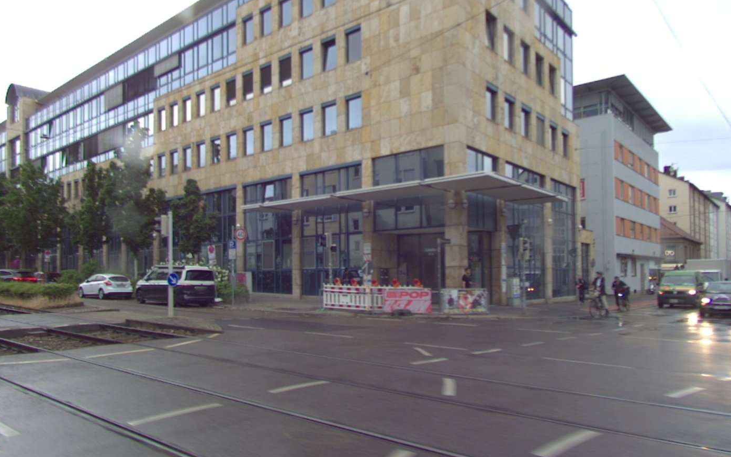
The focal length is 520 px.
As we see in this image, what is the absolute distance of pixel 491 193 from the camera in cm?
2468

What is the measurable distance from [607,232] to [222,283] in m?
32.3

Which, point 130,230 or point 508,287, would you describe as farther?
point 130,230

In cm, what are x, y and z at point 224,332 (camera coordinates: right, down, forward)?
(-309, 221, 1113)

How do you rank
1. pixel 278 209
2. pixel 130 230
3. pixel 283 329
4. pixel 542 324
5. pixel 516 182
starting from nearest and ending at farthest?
pixel 283 329, pixel 542 324, pixel 516 182, pixel 278 209, pixel 130 230

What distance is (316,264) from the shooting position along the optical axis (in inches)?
1079

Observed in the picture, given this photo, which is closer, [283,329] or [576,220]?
[283,329]

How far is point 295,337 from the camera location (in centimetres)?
1069

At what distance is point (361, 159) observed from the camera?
84.3 feet

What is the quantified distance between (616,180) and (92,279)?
133 ft

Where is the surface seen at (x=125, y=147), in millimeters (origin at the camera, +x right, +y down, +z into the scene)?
(-15105, -4940, 32344)

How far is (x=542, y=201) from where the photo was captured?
1203 inches

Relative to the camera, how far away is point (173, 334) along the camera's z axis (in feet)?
35.2

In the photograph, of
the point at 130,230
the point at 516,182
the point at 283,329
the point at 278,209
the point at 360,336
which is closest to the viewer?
the point at 360,336

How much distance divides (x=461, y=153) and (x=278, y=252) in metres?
11.9

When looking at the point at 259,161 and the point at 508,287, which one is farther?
the point at 259,161

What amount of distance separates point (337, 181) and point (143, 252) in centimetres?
1991

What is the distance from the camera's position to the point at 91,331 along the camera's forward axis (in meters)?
11.7

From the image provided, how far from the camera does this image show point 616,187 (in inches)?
1770

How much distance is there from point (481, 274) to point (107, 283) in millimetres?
20662

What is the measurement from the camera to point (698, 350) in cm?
992

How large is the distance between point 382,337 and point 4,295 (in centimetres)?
2104

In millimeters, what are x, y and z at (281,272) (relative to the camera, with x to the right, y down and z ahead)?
(-4725, 2412, 28886)
